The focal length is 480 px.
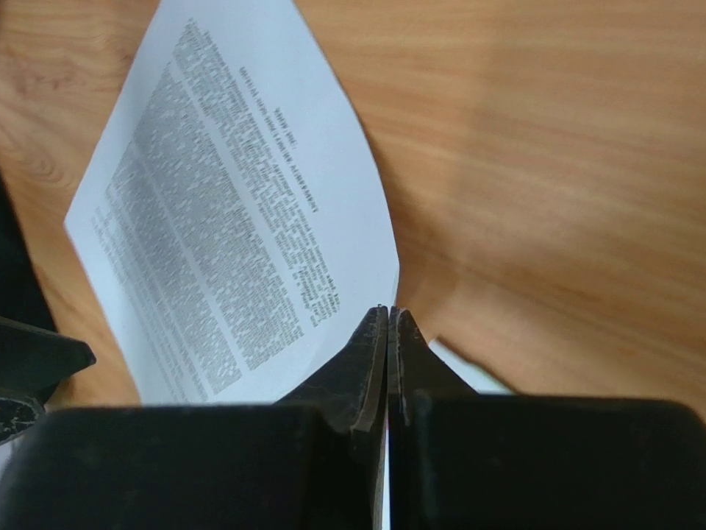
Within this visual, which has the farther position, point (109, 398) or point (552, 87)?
point (109, 398)

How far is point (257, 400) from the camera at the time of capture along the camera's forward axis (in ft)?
0.876

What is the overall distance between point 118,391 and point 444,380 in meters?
0.387

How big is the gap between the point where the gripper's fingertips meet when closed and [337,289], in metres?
0.058

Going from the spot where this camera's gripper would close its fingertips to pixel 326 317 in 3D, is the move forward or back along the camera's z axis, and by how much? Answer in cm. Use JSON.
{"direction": "forward", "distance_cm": 6.5}

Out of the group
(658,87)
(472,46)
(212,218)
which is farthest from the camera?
(212,218)

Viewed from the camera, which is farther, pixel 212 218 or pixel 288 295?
pixel 212 218

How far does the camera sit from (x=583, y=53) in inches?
4.81

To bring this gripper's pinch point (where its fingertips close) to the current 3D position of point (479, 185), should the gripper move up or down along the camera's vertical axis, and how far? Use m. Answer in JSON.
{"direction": "up", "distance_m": 0.042}

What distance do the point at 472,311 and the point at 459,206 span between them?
0.037 meters

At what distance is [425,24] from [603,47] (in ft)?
0.187

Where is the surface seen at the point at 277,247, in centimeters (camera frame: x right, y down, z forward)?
(-3.5, -0.8, 22.5)

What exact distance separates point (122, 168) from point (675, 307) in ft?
1.012

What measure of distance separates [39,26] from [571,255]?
0.389 metres

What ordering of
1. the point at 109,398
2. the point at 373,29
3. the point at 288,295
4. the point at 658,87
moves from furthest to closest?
1. the point at 109,398
2. the point at 288,295
3. the point at 373,29
4. the point at 658,87

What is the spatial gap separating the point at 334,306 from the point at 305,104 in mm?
85

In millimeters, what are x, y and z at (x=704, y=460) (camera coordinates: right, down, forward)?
(24, 13, 30)

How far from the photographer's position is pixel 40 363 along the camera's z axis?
0.789 ft

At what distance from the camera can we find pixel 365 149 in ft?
0.586

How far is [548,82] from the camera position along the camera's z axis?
0.130 metres

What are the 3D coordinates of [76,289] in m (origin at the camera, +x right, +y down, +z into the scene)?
(-0.230, 0.021, 0.411)

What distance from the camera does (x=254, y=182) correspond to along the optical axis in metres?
0.227

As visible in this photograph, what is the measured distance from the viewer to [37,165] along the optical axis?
0.407 m

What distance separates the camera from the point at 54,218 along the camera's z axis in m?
0.408

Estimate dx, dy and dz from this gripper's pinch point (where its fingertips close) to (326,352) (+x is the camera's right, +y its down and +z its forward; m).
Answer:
(-0.022, 0.024, 0.070)

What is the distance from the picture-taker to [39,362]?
0.240 metres

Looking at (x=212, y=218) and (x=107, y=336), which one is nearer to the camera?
(x=212, y=218)
